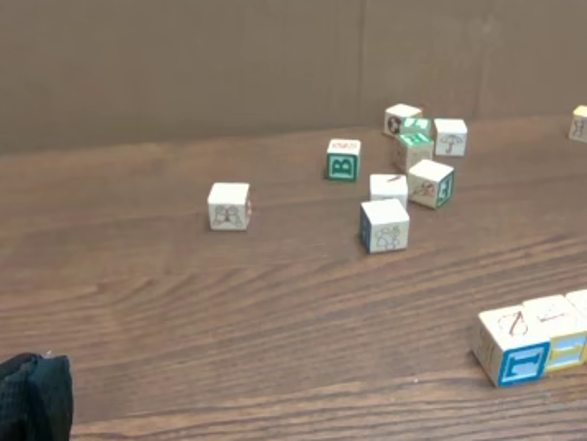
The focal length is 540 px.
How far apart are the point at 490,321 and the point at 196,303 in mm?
194

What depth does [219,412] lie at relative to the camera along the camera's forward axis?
11.82 inches

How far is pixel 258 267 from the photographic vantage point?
0.408m

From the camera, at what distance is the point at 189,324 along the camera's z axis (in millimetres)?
359

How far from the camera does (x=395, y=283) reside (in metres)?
0.385

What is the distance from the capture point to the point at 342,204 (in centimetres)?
48.3

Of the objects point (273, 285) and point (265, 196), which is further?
point (265, 196)

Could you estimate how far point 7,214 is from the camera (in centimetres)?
48.6

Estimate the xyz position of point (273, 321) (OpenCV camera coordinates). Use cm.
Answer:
(-1.3, 6.6, 35.7)

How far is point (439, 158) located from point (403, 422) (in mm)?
329

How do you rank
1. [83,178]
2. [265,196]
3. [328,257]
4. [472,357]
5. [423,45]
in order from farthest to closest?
1. [423,45]
2. [83,178]
3. [265,196]
4. [328,257]
5. [472,357]

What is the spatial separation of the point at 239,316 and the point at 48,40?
38.1 centimetres

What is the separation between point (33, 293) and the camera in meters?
0.392

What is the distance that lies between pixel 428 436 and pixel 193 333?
158 millimetres

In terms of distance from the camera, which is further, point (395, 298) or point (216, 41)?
point (216, 41)

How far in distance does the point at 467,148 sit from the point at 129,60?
0.377 meters

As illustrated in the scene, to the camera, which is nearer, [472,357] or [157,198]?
[472,357]

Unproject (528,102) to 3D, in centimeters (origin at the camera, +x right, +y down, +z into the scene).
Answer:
(29.3, -14.6, 64.6)

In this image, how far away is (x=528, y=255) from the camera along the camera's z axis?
1.338ft

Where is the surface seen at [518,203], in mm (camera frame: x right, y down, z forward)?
(203, -16, 472)

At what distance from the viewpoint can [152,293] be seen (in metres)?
0.387

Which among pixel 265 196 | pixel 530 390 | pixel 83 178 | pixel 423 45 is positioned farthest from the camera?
pixel 423 45

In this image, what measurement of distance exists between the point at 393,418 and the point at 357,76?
414 mm
